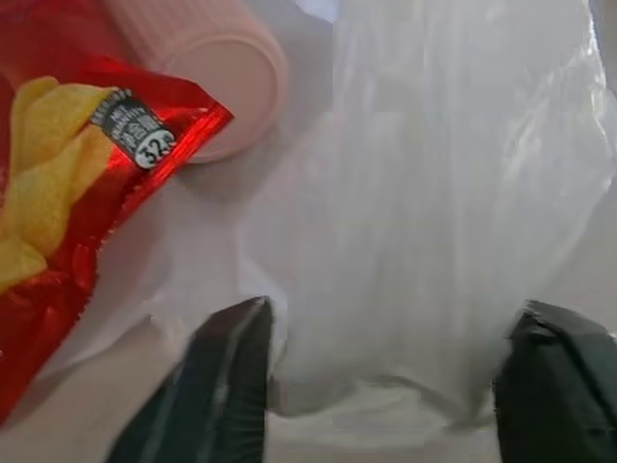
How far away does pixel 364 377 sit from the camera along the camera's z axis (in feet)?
0.28

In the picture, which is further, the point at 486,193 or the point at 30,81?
the point at 30,81

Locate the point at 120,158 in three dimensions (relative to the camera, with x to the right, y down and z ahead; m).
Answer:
(-0.055, -0.021, 0.168)

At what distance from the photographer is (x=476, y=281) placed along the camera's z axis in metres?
0.08

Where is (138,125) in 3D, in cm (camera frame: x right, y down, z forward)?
(-5.0, -3.1, 17.0)

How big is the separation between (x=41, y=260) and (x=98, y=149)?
38 millimetres

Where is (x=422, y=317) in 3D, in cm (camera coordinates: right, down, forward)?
(1.7, 1.3, 8.1)

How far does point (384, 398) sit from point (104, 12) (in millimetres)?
199

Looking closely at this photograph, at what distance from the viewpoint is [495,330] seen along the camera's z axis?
7.8cm

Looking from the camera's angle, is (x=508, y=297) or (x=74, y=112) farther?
(x=74, y=112)

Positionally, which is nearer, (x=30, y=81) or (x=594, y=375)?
(x=594, y=375)

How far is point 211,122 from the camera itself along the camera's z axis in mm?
174

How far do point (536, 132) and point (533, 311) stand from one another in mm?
30

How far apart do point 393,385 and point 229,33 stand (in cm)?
18.0

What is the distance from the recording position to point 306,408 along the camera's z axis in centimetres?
8.8

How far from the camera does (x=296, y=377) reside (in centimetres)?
8.8

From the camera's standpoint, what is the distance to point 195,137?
0.564 feet

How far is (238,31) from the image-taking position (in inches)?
8.93

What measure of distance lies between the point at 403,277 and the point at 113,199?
112 millimetres

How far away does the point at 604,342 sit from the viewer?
0.233 feet
